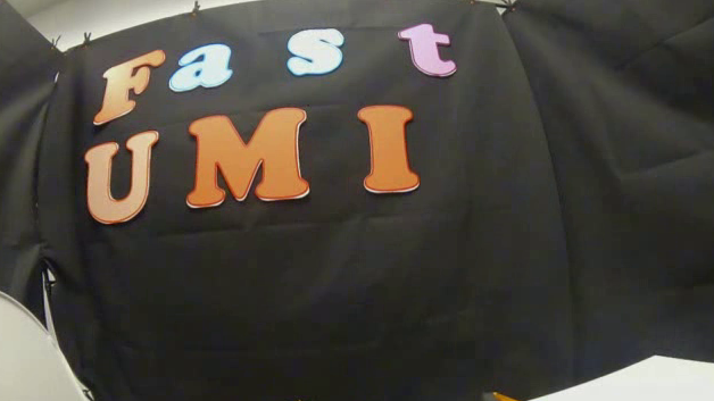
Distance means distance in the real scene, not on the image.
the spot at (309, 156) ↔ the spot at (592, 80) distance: 36.1 in
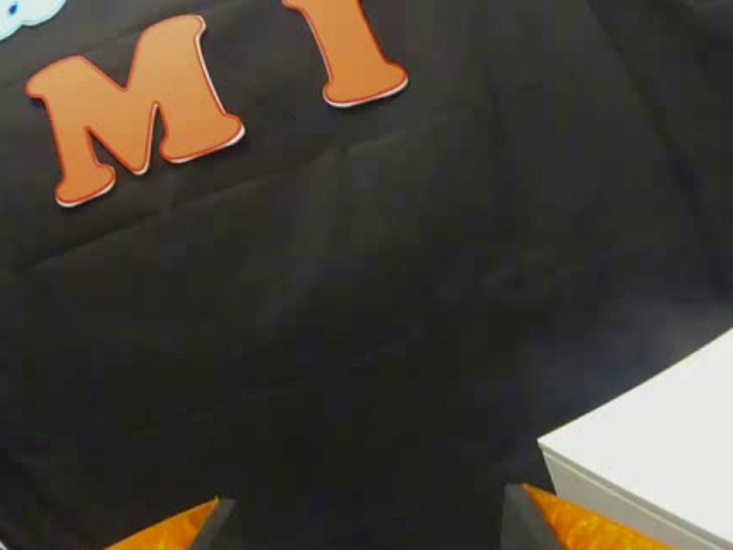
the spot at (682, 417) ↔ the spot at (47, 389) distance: 41.6 in
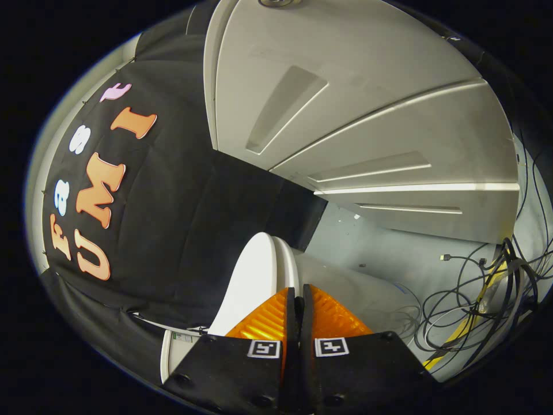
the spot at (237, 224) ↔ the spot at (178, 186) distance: 14.8 in
